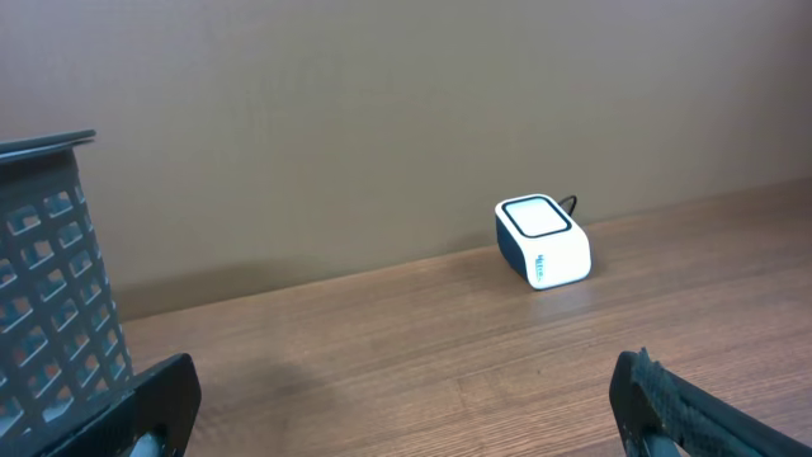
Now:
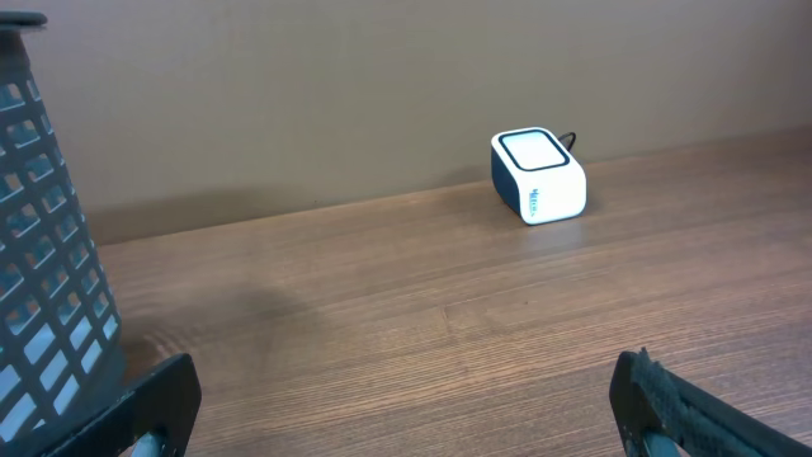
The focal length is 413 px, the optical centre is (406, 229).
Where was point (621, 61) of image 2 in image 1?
[613, 128]
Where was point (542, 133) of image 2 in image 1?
[543, 200]
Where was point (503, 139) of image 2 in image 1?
[506, 206]
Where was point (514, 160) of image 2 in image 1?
[518, 227]
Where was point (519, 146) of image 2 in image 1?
[522, 213]
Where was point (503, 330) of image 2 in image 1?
[516, 402]
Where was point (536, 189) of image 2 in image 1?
[541, 255]
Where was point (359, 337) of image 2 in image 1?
[375, 413]
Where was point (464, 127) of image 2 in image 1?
[469, 196]
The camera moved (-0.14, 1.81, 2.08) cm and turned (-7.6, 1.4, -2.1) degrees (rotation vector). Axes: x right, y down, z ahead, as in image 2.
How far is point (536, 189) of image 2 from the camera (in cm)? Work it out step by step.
Match in image 1: (541, 255)
Lens distortion: small
Corrected for the turn = (541, 255) rotated by (7.6, -1.4, 2.1) degrees = (530, 205)
Parallax in y = 205 - 189 = 16 px
Pixels from centre = 205 - 229 = -24 px
Depth = (focal length * move down - pixels from centre * move ahead) / parallax = (413 * 1.81 - (-24) * 2.08) / 16 = (747.53 - (-49.92)) / 16 = 797.45 / 16 = 49.8 cm
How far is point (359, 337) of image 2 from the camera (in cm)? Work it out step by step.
Match in image 1: (375, 413)
Lens distortion: small
Corrected for the turn = (375, 413) rotated by (7.6, -1.4, 2.1) degrees = (361, 350)
Parallax in y = 350 - 337 = 13 px
Pixels from centre = 350 - 229 = 121 px
Depth = (focal length * move down - pixels from centre * move ahead) / parallax = (413 * 1.81 - 121 * 2.08) / 13 = (747.53 - 251.68) / 13 = 495.85 / 13 = 38.1 cm
